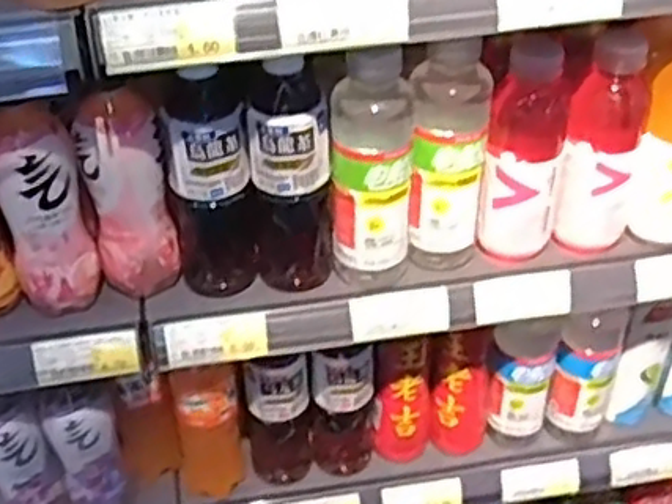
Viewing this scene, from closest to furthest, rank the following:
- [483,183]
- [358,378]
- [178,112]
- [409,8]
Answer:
[409,8], [178,112], [483,183], [358,378]

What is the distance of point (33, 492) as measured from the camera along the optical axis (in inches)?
33.33

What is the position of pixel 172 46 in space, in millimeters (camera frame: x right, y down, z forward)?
(-104, -130, 551)

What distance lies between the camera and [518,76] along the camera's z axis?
2.253 ft

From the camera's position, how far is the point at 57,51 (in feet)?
1.764

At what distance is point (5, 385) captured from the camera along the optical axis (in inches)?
27.80

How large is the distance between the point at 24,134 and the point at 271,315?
248 mm

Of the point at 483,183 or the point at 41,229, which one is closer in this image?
the point at 41,229

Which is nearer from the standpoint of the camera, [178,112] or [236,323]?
[178,112]

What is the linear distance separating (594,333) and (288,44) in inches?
18.89

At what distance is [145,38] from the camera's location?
0.546 metres

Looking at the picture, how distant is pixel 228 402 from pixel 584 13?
0.477m

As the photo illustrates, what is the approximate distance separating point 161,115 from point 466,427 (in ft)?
1.598

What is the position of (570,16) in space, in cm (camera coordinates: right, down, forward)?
(15.3, -15.4, 57.9)

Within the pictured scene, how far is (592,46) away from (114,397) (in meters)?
0.532

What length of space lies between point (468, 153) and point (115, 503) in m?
0.499

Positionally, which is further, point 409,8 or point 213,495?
point 213,495

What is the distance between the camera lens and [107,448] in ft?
2.720

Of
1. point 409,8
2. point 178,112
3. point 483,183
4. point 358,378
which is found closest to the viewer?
point 409,8

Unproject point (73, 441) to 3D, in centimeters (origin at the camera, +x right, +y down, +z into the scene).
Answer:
(-24.5, 17.7, 80.8)

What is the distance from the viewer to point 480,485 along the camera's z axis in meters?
0.971

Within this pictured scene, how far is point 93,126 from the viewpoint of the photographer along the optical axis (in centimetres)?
63.8

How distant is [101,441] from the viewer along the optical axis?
0.823 meters
